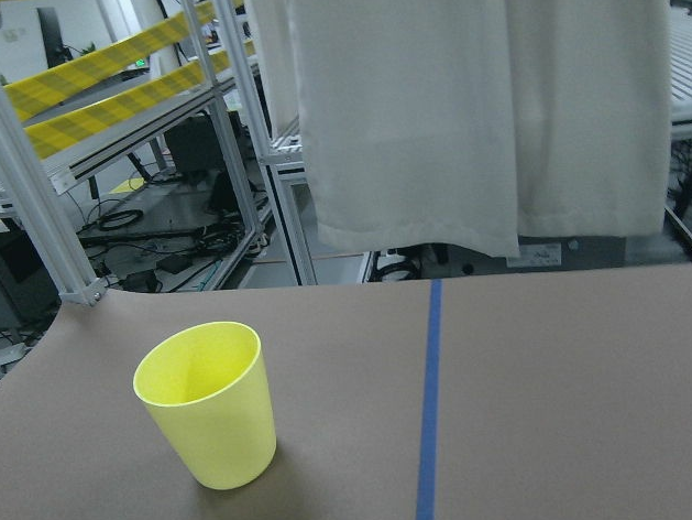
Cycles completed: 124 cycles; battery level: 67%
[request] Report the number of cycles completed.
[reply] 124 cycles have been completed.
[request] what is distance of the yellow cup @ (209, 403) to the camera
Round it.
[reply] 28 cm or so.
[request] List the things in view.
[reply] A yellow cup, a table with a blue stripe, pale curtains, metal frames, yellow strips and black cables.
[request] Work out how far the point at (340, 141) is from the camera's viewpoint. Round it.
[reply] 106 cm from the camera.
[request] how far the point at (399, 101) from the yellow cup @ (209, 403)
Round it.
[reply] It's about 85 cm.
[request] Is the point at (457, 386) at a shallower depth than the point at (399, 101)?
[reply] yes
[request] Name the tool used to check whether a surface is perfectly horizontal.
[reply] A spirit level.
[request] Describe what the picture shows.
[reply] A yellow cup stands on a brownish-grey table marked with a blue line, with pale curtains, metal frames and cables in the background.
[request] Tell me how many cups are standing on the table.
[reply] One cup.
